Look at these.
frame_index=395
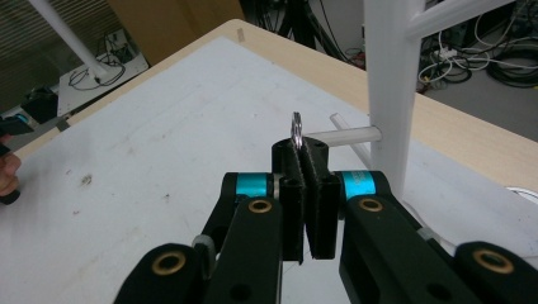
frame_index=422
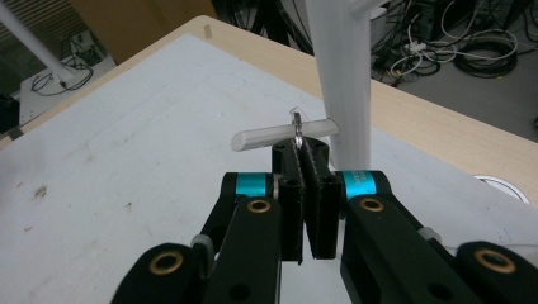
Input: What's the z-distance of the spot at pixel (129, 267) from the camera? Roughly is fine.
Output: About 262mm
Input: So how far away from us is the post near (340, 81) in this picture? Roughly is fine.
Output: About 103mm
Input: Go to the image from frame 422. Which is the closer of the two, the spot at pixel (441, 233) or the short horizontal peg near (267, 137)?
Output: The short horizontal peg near (267, 137)
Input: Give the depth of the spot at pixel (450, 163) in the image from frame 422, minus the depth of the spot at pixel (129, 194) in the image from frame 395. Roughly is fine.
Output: -94mm
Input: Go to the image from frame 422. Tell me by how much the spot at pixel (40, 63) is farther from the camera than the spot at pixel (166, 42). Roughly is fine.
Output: About 1597mm
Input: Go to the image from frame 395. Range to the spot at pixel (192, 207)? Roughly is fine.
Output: About 315mm
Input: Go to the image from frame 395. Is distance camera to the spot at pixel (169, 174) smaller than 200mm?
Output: No
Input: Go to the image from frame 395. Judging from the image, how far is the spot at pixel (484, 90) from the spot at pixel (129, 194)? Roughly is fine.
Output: About 1513mm
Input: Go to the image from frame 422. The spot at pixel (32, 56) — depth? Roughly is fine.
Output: About 2146mm
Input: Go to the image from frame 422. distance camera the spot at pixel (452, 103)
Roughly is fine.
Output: About 1231mm
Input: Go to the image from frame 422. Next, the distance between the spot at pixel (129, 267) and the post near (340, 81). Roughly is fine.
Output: About 265mm
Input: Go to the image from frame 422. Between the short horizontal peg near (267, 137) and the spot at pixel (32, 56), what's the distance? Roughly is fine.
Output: About 2848mm
